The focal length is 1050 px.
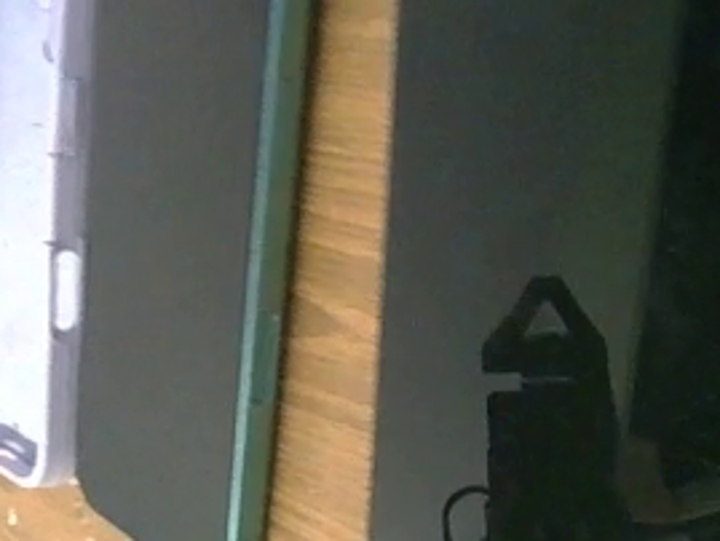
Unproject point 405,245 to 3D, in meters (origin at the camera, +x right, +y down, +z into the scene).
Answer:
(0.007, -0.004, 0.162)

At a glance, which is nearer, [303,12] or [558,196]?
[558,196]

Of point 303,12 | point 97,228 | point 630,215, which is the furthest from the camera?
point 97,228

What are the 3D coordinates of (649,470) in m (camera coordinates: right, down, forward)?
(0.035, 0.024, 0.129)

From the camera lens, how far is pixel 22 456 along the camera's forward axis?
11.00 inches

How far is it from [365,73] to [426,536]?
0.255 ft

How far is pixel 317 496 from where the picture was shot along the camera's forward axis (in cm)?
18.9

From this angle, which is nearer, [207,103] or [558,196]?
[558,196]

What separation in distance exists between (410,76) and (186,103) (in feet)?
0.205

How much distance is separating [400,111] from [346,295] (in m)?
0.036

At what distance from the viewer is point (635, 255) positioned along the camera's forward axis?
13.2 cm

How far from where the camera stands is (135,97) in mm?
225

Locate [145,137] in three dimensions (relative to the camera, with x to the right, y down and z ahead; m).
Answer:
(-0.045, -0.027, 0.222)

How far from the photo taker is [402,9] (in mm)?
164

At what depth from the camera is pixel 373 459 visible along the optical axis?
16.6 centimetres

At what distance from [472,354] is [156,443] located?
92 millimetres

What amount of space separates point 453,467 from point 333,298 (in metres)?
0.045

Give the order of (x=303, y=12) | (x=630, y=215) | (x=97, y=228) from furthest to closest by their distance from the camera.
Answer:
(x=97, y=228)
(x=303, y=12)
(x=630, y=215)

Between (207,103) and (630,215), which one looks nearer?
(630,215)

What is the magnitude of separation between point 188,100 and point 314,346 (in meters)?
0.056

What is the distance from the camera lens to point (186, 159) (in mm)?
209

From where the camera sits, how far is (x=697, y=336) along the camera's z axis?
125 mm

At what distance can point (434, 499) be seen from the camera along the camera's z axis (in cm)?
15.6
